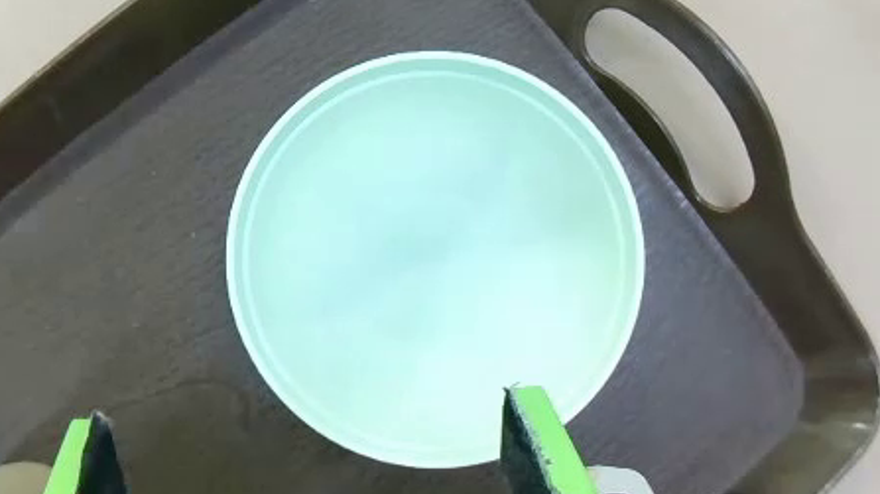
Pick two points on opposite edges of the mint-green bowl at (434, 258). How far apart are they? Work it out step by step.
Real span ≈ 11.3 cm
Edge pixels: (250, 353), (619, 159)
Span in the image = √((619 - 250)² + (353 - 159)²) = 417 px
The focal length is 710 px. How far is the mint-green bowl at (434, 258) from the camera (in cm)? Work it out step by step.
Distance = focal length × real span / span in the image = 710 × 11.3 / 417 = 19.2 cm
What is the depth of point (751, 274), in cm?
23.3
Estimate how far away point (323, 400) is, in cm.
18.3
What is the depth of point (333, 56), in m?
0.256
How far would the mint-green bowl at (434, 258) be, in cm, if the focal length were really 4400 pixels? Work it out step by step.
Distance = focal length × real span / span in the image = 4400 × 11.3 / 417 = 119.2 cm
